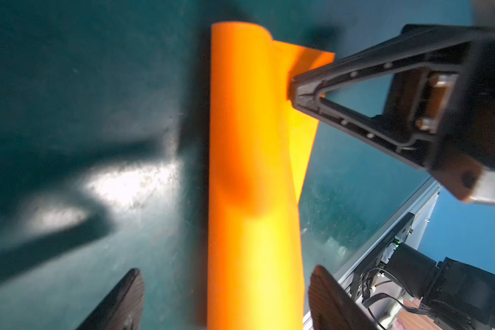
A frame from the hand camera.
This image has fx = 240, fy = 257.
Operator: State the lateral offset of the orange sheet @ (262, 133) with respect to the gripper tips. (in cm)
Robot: 1.7 right
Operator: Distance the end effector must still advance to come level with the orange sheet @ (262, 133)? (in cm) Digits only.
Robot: 3.3
